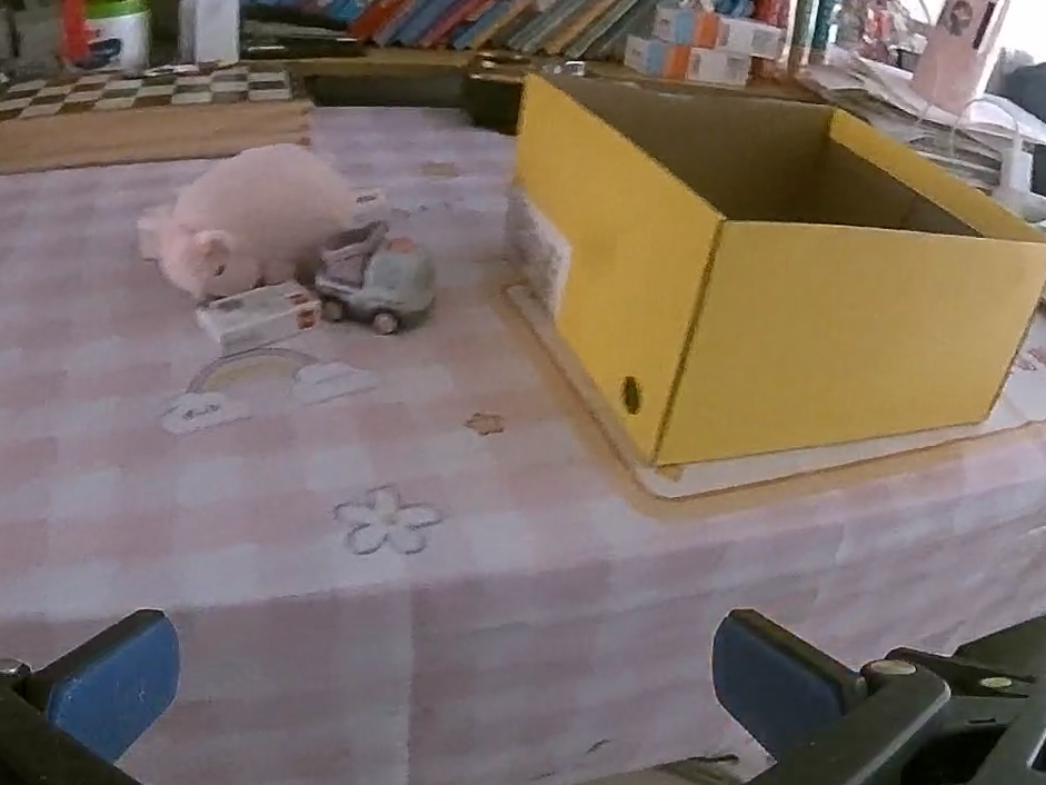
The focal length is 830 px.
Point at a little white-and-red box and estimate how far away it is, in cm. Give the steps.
Pixel: (259, 311)
Opposite edges: (207, 334), (317, 300)
Size in the image = √((317 - 207)² + (334 - 300)²) = 115 px
Real size ≈ 5.9 cm
Distance from the camera = focal length × real size / size in the image = 830 × 5.9 / 115 = 42.6 cm
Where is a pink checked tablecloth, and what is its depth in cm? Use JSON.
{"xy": [274, 480], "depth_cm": 32.9}
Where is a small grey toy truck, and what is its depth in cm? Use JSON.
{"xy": [380, 281], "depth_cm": 41.0}
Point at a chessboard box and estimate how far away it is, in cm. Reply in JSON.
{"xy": [140, 108], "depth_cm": 57.7}
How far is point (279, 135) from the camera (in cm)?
61.8
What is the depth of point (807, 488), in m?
0.355
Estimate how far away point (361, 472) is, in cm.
33.8
